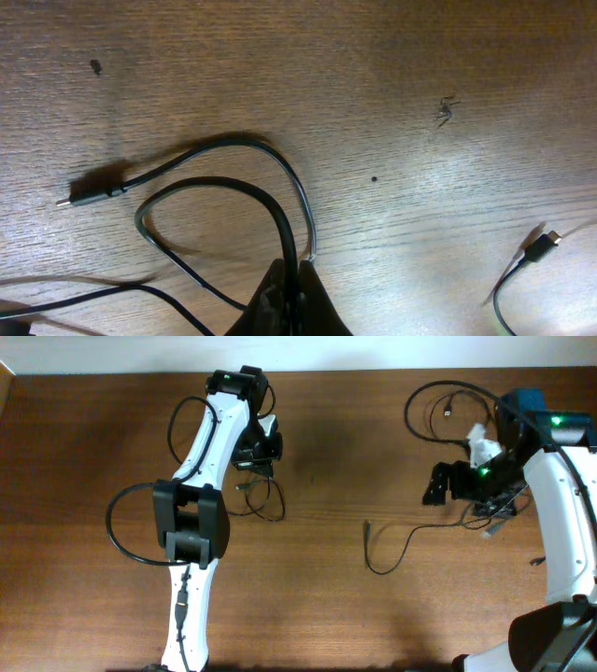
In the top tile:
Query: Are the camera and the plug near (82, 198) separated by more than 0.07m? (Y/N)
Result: Y
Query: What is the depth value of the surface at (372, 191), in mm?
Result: 173mm
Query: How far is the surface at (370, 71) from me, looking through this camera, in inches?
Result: 5.2in
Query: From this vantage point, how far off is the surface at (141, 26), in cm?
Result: 10.4cm
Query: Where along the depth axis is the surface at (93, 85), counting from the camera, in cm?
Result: 11.0cm
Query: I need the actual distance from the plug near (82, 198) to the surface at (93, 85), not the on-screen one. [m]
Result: 0.050m
